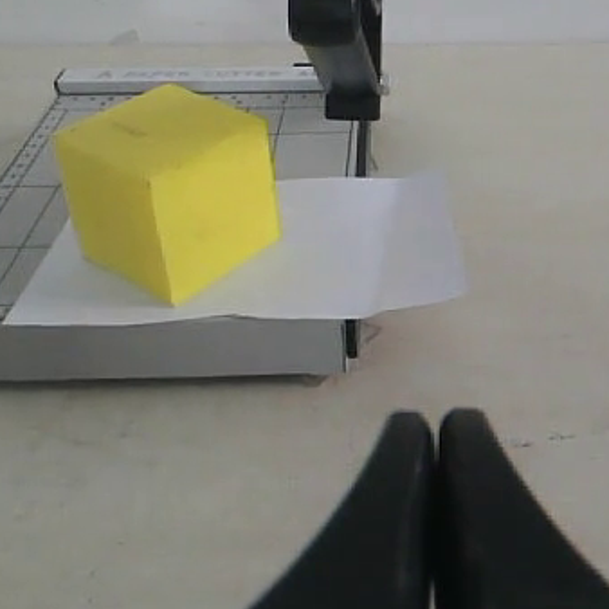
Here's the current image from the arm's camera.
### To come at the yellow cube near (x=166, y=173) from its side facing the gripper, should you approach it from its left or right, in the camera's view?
Right.

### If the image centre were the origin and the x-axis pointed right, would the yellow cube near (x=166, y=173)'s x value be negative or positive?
Negative.

